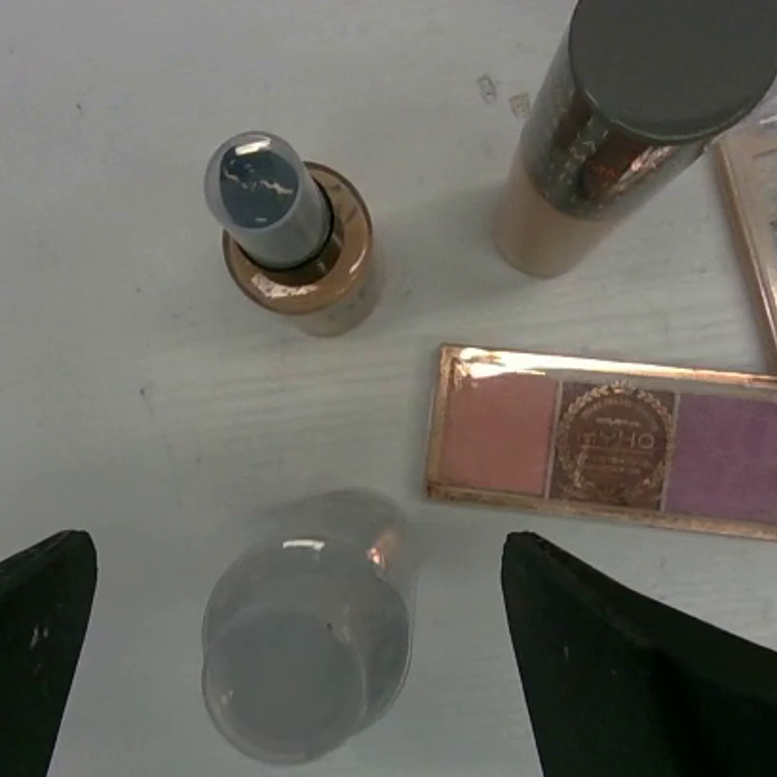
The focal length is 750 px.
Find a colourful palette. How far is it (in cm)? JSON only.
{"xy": [701, 451], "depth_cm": 21.0}
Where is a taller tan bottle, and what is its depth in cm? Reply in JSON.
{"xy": [650, 76], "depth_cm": 10.5}
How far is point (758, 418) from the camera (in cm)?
20.7
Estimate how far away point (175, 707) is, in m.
0.243
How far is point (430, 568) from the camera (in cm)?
22.8
